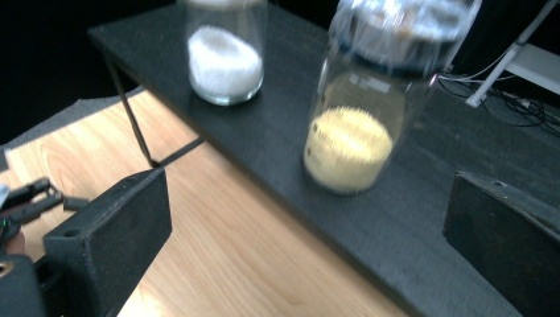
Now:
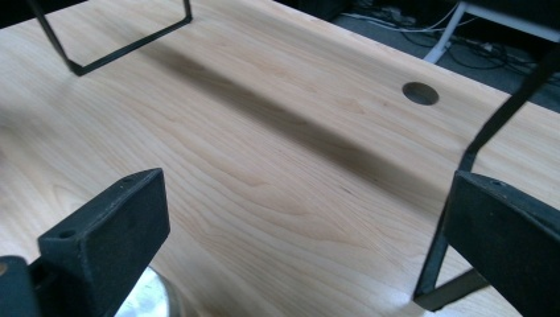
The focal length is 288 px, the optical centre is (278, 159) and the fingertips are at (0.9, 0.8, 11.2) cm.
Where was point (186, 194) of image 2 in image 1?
[242, 309]
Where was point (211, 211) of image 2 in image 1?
out of view
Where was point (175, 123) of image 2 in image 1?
[232, 231]
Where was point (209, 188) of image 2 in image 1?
[259, 303]
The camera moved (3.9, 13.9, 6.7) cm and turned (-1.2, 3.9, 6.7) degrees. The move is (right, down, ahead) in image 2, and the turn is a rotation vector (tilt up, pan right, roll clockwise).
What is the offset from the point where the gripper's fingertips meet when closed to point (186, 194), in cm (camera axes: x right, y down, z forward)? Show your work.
In image 1: (242, 309)
Lens distortion: small
With the camera's turn undone = (242, 309) rotated by (1.2, -3.9, -6.7) degrees = (240, 307)
Parallax in y = 307 − 194 = 113 px
Pixels from centre = 307 − 159 = 148 px
Depth = (focal length × move down − pixels from centre × move ahead) ÷ parallax = (288 × 13.9 − 148 × 6.7) ÷ 113 = (4003.2 − 991.6) ÷ 113 = 3011.6 ÷ 113 = 26.7 cm
Right of the camera = (x − centre x) × depth ÷ focal length = (186 − 278) × 26.7 ÷ 288 = -8.5 cm
Down from the camera = (y − centre y) × depth ÷ focal length = (194 − 159) × 26.7 ÷ 288 = 3.2 cm
Offset = (right, down, depth) − fingertips = (-8.5, 3.2, 26.7) − (0.9, 0.8, 11.2) = (-9.4, 2.4, 15.5) cm
Is that point where the fingertips would close? no
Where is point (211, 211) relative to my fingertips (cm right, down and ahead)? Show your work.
In image 1: out of view, so can't triangulate
Estimated depth ≈ 25.9 cm
Right of the camera = (x − centre x) × depth ÷ focal length = (211 − 278) × 25.9 ÷ 288 = -6.0 cm
Down from the camera = (y − centre y) × depth ÷ focal length = (211 − 159) × 25.9 ÷ 288 = 4.7 cm
Offset = (right, down, depth) − fingertips = (-6.0, 4.7, 25.9) − (0.9, 0.8, 11.2) = (-6.9, 3.9, 14.7) cm
Is that point where the fingertips would close? no
